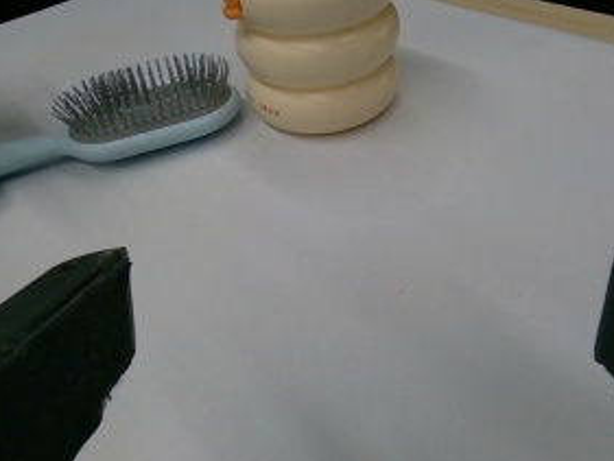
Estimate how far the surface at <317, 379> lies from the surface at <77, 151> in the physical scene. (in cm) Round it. About 21 cm apart.
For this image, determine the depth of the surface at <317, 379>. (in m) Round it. The surface at <317, 379> sits about 0.19 m away.
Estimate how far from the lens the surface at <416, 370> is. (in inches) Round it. About 7 in.
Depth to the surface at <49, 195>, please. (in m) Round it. That's 0.30 m.
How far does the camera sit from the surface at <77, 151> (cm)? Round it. Maybe 30 cm.
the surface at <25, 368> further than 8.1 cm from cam No.
